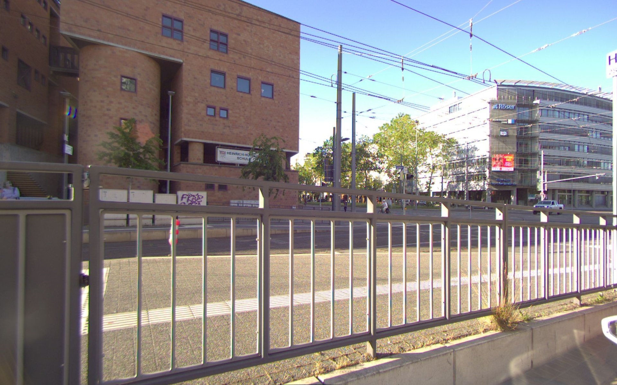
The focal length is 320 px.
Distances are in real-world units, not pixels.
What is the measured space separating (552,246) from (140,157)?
24242 mm

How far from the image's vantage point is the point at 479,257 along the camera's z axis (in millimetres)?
6270

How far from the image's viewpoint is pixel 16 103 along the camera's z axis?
2697 cm

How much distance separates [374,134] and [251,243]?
65.5 metres

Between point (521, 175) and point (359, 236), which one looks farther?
point (521, 175)

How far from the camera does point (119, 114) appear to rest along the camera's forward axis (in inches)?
994

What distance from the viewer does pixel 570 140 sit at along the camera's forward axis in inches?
2703

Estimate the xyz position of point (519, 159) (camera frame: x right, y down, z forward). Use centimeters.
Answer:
(4298, -701, 6525)

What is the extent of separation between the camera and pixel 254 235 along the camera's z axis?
1129cm

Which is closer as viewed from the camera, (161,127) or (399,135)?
(161,127)

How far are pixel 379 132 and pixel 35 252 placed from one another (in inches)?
2692

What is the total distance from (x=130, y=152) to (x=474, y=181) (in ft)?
223

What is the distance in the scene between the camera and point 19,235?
8511mm

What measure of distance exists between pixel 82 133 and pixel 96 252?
73.5 feet

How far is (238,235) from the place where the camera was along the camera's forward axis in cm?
1134

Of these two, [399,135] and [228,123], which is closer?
[228,123]

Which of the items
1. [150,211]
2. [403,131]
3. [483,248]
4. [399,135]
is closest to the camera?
[483,248]

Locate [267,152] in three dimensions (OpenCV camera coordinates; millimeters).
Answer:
(-3568, -3345, 26211)

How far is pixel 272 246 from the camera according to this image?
8670 millimetres

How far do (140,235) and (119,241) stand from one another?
66 centimetres

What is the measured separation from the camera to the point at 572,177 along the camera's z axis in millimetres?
68564

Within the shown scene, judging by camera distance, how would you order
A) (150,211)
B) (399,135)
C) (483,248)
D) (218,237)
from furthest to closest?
1. (399,135)
2. (150,211)
3. (218,237)
4. (483,248)

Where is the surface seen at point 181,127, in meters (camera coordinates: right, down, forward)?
(-11.42, -5.70, 27.87)
